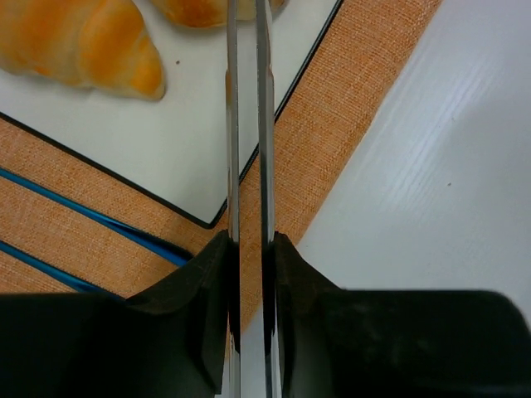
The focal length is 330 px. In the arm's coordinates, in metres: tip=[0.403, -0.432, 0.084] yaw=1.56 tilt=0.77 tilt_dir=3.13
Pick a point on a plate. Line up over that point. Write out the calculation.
Plate: at (167, 141)
Where the gripper would land: (257, 221)
Error right in the image ≈ -0.050 m
Error up in the image ≈ 0.047 m
Image right, in the arm's axes = (cos(yaw), sin(yaw)) = (cos(1.56), sin(1.56)) = (0.011, 1.000)
Image up, in the arm's axes = (-sin(yaw), cos(yaw)) = (-1.000, 0.011)
Move = error right × image right + error up × image up = -0.050 × (0.011, 1.000) + 0.047 × (-1.000, 0.011) = (-0.048, -0.049) m
Goal = tip + move = (0.403, -0.432) + (-0.048, -0.049) = (0.355, -0.481) m
Distance to move = √((-0.048)² + (-0.049)²) = 0.069 m
Already lined up (within 0.02 m)? 0.069 ≥ 0.02, so no
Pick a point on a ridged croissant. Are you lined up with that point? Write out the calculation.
Ridged croissant: at (83, 41)
Where the gripper would land: (257, 221)
Error right in the image ≈ -0.077 m
Error up in the image ≈ 0.091 m
Image right, in the arm's axes = (cos(yaw), sin(yaw)) = (cos(1.56), sin(1.56)) = (0.011, 1.000)
Image up, in the arm's axes = (-sin(yaw), cos(yaw)) = (-1.000, 0.011)
Move = error right × image right + error up × image up = -0.077 × (0.011, 1.000) + 0.091 × (-1.000, 0.011) = (-0.092, -0.076) m
Goal = tip + move = (0.403, -0.432) + (-0.092, -0.076) = (0.311, -0.508) m
Distance to move = √((-0.092)² + (-0.076)²) = 0.119 m
Lined up (within 0.02 m)? 0.119 ≥ 0.02, so no
